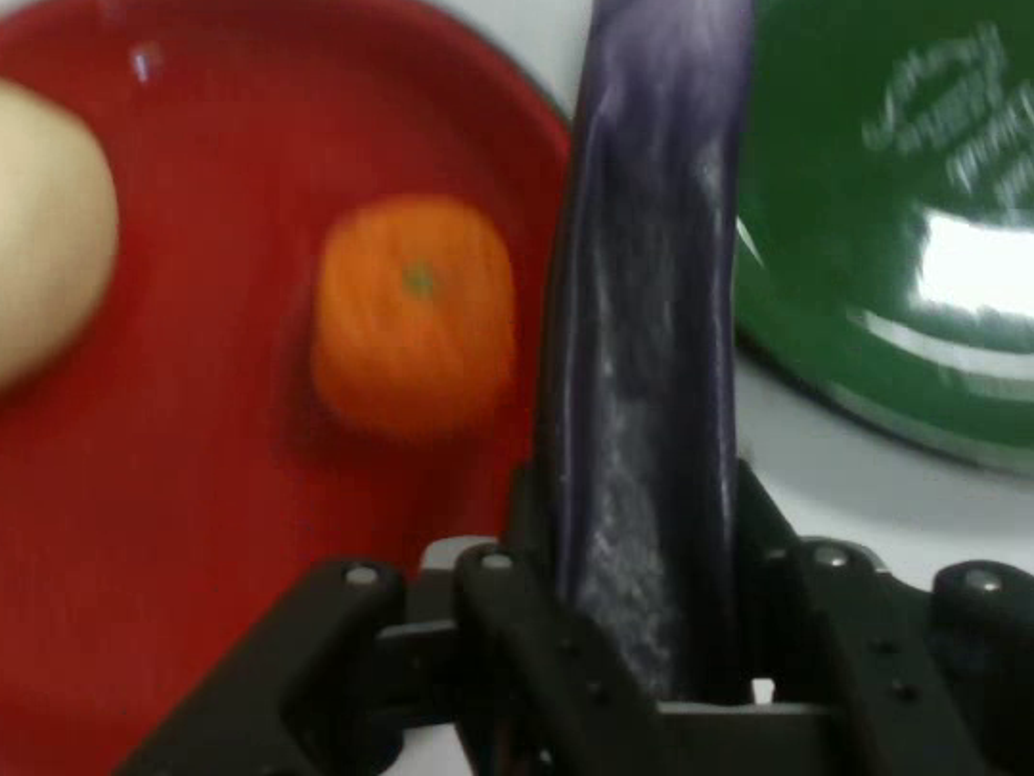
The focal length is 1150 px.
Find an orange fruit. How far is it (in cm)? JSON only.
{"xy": [412, 319], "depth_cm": 27.9}
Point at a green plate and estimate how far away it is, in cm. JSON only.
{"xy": [891, 127], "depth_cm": 33.5}
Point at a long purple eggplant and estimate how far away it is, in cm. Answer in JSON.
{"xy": [653, 278], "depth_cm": 16.6}
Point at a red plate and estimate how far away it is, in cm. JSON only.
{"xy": [203, 108], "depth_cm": 36.0}
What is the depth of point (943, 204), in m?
0.327
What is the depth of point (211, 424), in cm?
33.3
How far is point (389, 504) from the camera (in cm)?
32.0
